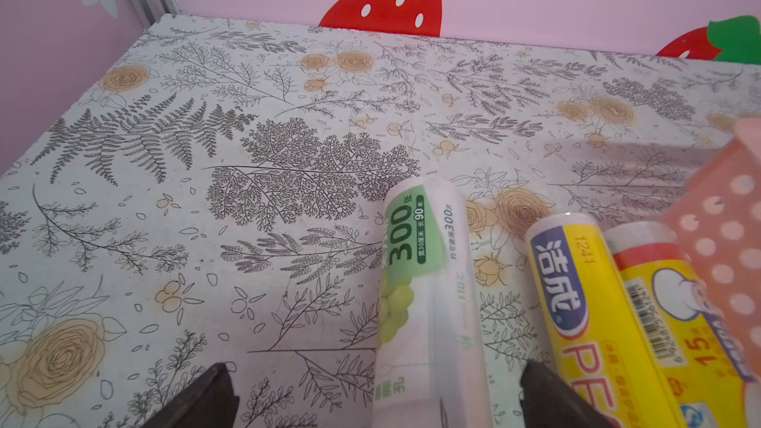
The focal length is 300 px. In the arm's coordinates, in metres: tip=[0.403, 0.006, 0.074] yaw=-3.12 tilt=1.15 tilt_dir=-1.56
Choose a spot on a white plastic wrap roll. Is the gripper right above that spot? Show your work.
White plastic wrap roll: pixel (433, 408)
Where the gripper would land: (381, 388)
Gap right in the picture ≈ 0.018 m
Gap up in the picture ≈ -0.007 m
Picture right, in the arm's axes = (cos(yaw), sin(yaw)) = (cos(-3.12), sin(-3.12)) = (-1.000, -0.022)
Picture up, in the arm's axes = (-sin(yaw), cos(yaw)) = (0.022, -1.000)
Move = gap right × picture right + gap up × picture up = 0.018 × (-1.000, -0.022) + (-0.007) × (0.022, -1.000) = (-0.018, 0.007) m
New position = tip + move = (0.403, 0.006) + (-0.018, 0.007) = (0.385, 0.013) m
Length of the move = √((-0.018)² + 0.007²) = 0.019 m
Lined up (within 0.02 m)? 0.019 < 0.02, so yes
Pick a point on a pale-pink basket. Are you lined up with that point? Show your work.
Pale-pink basket: pixel (733, 243)
Where the gripper would land: (381, 388)
Gap right in the picture ≈ 0.171 m
Gap up in the picture ≈ 0.056 m
Picture right, in the arm's axes = (cos(yaw), sin(yaw)) = (cos(-3.12), sin(-3.12)) = (-1.000, -0.022)
Picture up, in the arm's axes = (-sin(yaw), cos(yaw)) = (0.022, -1.000)
Move = gap right × picture right + gap up × picture up = 0.171 × (-1.000, -0.022) + 0.056 × (0.022, -1.000) = (-0.170, -0.060) m
New position = tip + move = (0.403, 0.006) + (-0.170, -0.060) = (0.233, -0.054) m
Length of the move = √((-0.170)² + (-0.060)²) = 0.180 m
Lined up (within 0.02 m)? 0.180 ≥ 0.02, so no
